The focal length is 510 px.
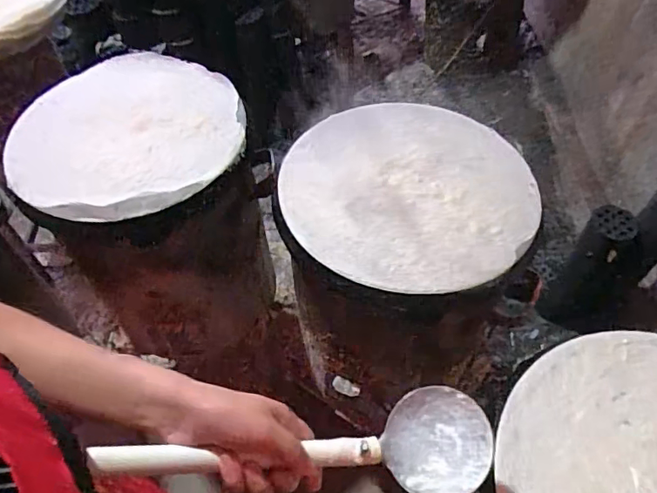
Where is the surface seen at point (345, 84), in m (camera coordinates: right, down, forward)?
(0.071, -0.668, 2.129)

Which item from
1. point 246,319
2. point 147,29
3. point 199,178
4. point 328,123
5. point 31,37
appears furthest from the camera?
point 147,29

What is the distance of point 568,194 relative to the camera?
5.524ft

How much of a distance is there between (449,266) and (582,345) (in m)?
0.183

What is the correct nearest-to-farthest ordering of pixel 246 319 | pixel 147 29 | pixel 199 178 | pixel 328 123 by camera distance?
pixel 199 178, pixel 328 123, pixel 246 319, pixel 147 29

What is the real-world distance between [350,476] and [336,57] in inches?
59.38

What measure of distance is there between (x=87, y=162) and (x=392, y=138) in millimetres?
476

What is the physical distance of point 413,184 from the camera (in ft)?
2.422

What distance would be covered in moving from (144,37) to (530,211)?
1.174 metres

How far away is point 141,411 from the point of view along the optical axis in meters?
0.377

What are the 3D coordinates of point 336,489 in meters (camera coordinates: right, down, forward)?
(0.020, 0.578, 1.215)

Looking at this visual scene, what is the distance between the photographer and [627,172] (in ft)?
4.835

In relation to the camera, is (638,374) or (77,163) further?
(77,163)

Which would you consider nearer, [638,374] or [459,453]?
[459,453]

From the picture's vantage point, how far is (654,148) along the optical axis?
4.539 ft

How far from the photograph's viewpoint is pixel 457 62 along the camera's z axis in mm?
1889

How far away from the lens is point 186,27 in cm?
138.1

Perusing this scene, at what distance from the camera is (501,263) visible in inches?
25.87

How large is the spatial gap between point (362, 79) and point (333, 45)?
0.742ft

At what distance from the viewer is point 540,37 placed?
6.230ft

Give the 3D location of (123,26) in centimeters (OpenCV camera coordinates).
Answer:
(-55.1, -59.1, 139.6)

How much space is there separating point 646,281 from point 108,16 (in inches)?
62.61

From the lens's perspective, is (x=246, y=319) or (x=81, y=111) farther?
(x=246, y=319)
